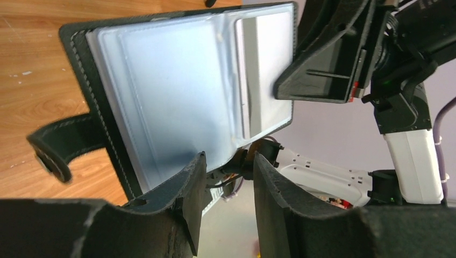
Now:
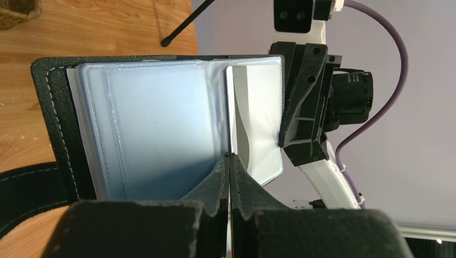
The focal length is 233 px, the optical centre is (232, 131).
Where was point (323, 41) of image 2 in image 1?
out of view
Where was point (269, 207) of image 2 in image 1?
on the gripper
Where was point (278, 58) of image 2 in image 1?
moved
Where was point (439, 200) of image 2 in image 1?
out of view
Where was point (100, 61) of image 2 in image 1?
moved
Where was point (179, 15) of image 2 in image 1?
out of view
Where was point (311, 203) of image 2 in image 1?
[370, 174]
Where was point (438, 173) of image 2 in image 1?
out of view
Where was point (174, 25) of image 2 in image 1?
out of view
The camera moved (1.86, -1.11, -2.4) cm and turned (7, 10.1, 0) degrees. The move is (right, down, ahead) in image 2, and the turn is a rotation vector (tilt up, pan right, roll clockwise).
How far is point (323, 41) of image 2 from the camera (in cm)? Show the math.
In image 1: out of view, so can't triangulate
Estimated depth ≈ 25.9 cm
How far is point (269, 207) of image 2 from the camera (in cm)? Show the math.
In image 1: it moves with the camera, so can't triangulate
Estimated depth ≈ 7.3 cm
